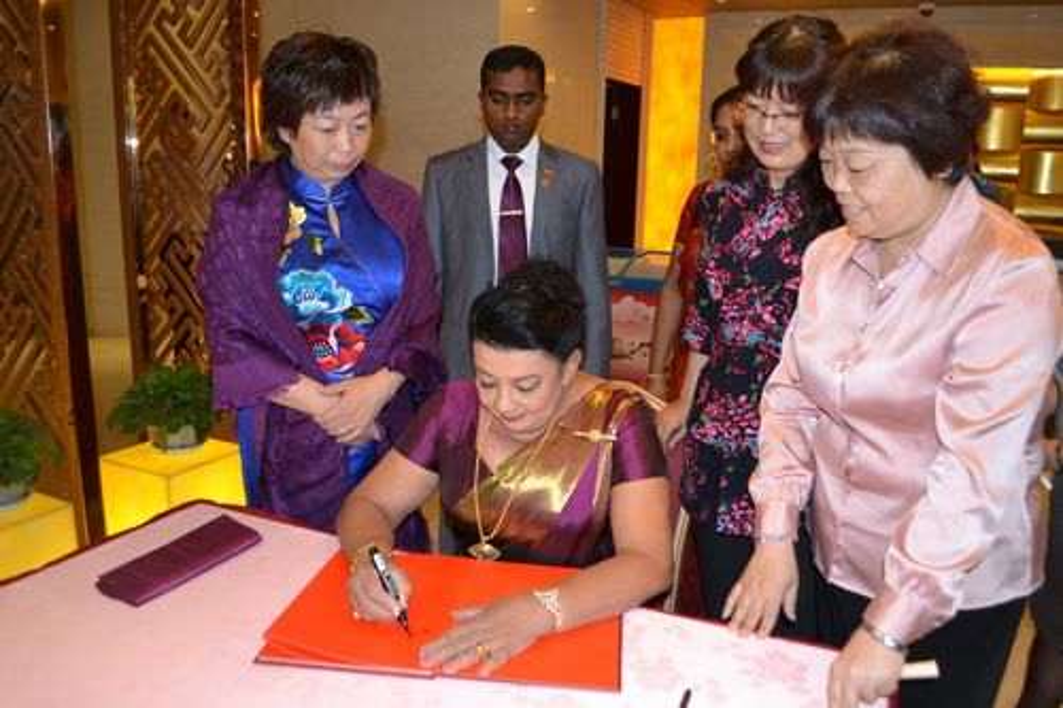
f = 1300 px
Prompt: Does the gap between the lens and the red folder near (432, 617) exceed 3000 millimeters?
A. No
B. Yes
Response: A

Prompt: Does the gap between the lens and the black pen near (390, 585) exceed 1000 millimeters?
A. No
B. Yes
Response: B

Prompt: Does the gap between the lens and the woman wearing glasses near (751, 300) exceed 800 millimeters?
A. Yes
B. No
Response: A

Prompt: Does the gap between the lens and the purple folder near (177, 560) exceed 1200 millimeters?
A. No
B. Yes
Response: B

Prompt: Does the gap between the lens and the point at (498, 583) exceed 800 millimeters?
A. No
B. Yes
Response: B

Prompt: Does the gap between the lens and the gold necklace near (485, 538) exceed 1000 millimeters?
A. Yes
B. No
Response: A

